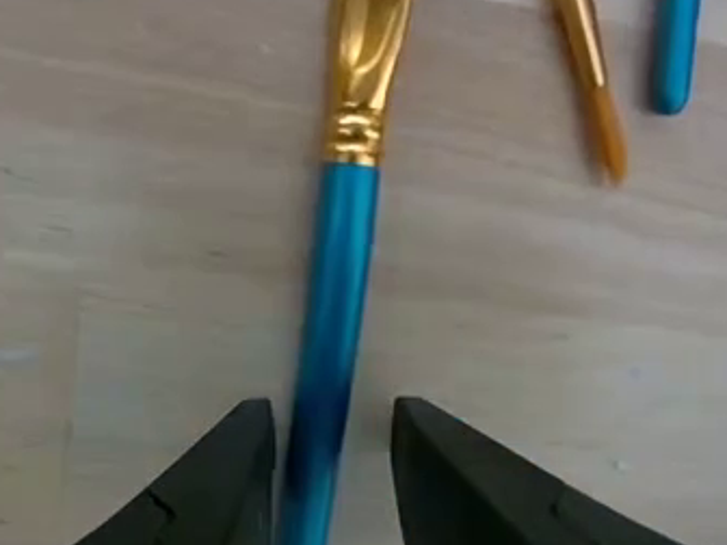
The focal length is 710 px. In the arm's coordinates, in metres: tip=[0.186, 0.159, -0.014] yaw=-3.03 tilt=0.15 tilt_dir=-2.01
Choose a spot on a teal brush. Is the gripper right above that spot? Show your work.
Teal brush: pixel (334, 258)
Going straight down, the gripper lands at: (345, 435)
Offset right in the image ≈ -0.003 m
Offset up in the image ≈ 0.028 m
Image right, in the arm's axes = (cos(yaw), sin(yaw)) = (cos(-3.03), sin(-3.03)) = (-0.994, -0.111)
Image up, in the arm's axes = (-sin(yaw), cos(yaw)) = (0.111, -0.994)
Move = offset right × image right + offset up × image up = -0.003 × (-0.994, -0.111) + 0.028 × (0.111, -0.994) = (0.006, -0.027) m
Target = tip + move = (0.186, 0.159) + (0.006, -0.027) = (0.192, 0.132) m
Distance to move = √(0.006² + (-0.027)²) = 0.028 m
Lined up (within 0.02 m)? 0.028 ≥ 0.02, so no
